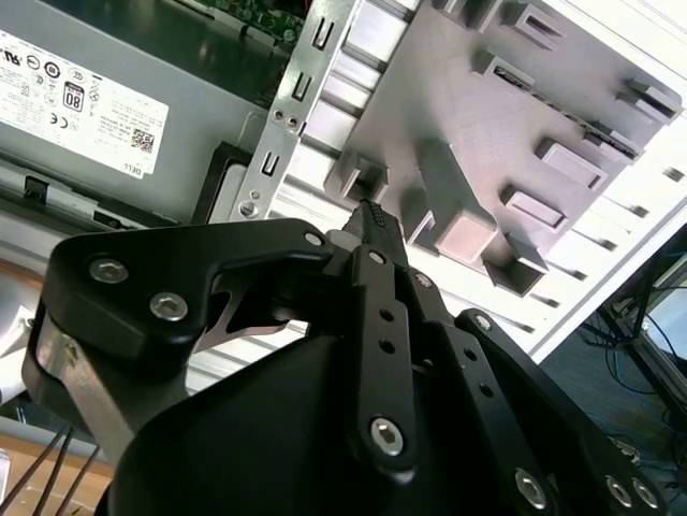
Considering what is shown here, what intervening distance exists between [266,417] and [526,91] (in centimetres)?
31.9

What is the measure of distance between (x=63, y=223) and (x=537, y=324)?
0.44m

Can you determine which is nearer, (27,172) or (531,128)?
(27,172)

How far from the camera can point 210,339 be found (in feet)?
0.34

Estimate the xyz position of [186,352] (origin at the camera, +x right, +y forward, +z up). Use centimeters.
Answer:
(-2.8, 7.5, -1.7)

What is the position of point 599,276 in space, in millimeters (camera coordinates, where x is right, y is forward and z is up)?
(259, 424, -22)

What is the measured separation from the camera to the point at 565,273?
0.43 metres

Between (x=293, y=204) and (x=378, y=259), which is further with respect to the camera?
(x=293, y=204)

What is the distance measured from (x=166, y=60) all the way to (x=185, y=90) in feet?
0.05

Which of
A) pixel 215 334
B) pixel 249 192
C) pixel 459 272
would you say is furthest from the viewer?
pixel 459 272

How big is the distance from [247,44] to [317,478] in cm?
32.3

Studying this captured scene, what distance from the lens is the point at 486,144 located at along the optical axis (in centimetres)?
35.1

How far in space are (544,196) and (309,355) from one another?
348 millimetres

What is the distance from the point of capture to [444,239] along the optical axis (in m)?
0.24

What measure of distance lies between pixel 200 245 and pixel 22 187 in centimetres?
17.5

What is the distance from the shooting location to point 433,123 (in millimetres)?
345

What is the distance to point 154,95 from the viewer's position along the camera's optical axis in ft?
0.64

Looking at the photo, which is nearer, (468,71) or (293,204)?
(468,71)

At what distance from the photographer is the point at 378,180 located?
0.35m

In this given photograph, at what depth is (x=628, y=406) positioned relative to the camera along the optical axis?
5.622ft

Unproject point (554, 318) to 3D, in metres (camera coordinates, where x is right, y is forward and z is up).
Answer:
(0.228, 0.455, -0.069)

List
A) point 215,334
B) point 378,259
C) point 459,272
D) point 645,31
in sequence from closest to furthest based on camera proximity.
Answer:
point 215,334
point 378,259
point 645,31
point 459,272

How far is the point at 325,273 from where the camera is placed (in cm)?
11.5
